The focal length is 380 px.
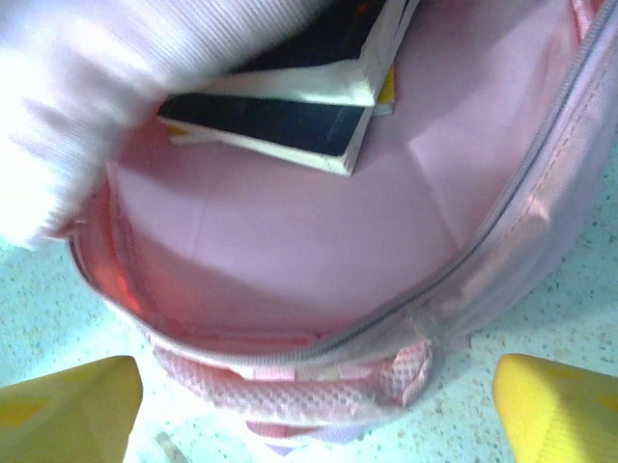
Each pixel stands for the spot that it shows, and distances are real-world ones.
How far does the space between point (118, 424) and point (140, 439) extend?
188 millimetres

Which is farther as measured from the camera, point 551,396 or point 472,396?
point 472,396

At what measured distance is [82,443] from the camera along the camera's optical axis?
7.3 centimetres

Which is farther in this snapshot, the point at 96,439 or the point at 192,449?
the point at 192,449

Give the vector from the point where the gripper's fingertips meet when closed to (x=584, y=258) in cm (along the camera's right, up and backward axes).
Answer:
(13.1, 2.4, -8.7)

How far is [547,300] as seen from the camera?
0.181 metres

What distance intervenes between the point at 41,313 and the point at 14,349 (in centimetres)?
3.5

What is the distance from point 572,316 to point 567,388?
0.425 ft

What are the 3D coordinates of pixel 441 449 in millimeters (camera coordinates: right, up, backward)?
(64, -104, -182)

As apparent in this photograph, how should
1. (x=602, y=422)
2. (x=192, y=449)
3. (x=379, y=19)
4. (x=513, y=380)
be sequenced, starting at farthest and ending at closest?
1. (x=192, y=449)
2. (x=379, y=19)
3. (x=513, y=380)
4. (x=602, y=422)

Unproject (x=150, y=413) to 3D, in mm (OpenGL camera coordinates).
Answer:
(-103, -114, -241)

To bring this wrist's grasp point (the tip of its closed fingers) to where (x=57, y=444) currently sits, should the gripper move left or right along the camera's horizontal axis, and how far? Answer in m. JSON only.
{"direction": "left", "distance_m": 0.046}

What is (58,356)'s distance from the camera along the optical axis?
10.98 inches

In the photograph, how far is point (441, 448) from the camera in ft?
0.596

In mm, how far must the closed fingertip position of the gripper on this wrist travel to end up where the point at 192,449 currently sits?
178

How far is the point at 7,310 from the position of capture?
31.0cm

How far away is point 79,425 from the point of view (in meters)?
0.072

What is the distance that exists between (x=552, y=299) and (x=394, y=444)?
106 mm

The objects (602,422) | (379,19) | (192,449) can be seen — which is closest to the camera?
(602,422)

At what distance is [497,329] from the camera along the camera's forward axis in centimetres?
18.6

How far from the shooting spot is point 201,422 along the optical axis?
22.7 centimetres

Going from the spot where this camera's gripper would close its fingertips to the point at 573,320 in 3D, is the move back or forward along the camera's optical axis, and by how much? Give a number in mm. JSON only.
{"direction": "forward", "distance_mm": 83}

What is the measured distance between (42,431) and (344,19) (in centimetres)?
18.1

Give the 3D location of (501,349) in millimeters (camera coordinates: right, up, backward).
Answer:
(93, -56, -183)

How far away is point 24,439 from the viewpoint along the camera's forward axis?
0.059 meters

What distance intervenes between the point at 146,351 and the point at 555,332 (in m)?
0.241

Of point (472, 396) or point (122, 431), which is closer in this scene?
point (122, 431)
